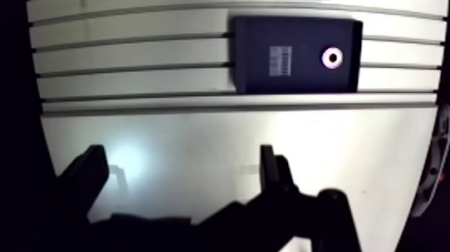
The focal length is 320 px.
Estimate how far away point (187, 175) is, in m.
0.593
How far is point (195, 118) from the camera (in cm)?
55.0
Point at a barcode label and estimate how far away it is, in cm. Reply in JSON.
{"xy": [279, 52], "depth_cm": 51.6}
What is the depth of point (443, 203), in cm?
179.3
